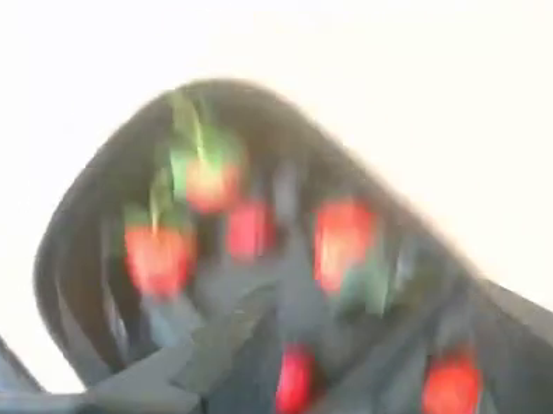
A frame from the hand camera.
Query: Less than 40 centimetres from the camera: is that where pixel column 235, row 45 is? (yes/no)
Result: yes
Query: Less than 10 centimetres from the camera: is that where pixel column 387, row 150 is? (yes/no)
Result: no
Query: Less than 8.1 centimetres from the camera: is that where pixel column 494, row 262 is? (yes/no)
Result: no
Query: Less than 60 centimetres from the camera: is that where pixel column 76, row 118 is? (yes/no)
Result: yes
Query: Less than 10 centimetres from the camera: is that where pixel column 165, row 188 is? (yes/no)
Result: no
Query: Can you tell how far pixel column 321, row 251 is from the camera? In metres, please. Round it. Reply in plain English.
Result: Along the camera's viewing axis, pixel column 321, row 251 is 0.20 metres out.
